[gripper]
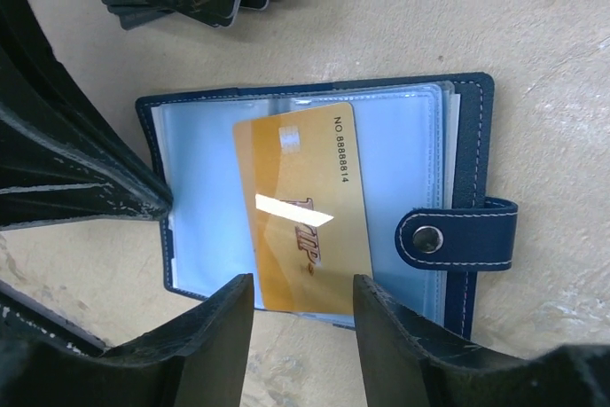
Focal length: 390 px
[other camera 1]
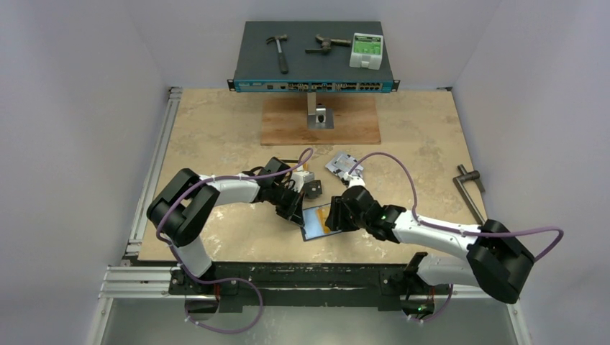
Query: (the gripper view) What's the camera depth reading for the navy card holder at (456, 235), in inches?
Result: around 5.2 inches
